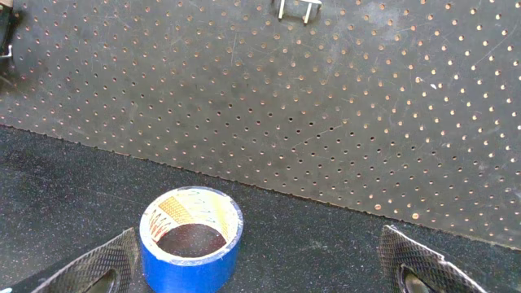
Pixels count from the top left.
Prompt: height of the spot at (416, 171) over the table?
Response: 7.4 cm

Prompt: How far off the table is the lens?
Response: 23.1 cm

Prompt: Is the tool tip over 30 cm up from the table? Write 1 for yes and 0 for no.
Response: 0

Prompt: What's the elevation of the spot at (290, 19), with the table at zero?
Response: 21.3 cm

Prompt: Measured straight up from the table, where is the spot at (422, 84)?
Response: 17.7 cm

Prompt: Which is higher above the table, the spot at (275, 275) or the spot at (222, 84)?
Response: the spot at (222, 84)

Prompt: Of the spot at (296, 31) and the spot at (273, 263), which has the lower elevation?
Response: the spot at (273, 263)

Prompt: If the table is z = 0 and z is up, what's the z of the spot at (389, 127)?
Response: 12.2 cm

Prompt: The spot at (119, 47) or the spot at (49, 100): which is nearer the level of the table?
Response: the spot at (49, 100)

